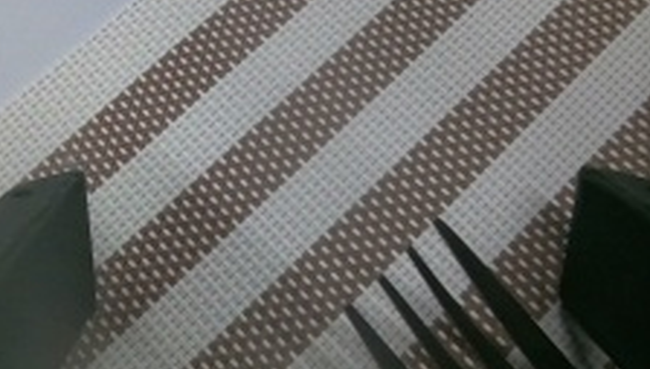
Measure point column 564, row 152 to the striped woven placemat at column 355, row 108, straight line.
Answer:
1.5 inches.
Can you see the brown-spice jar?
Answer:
No.
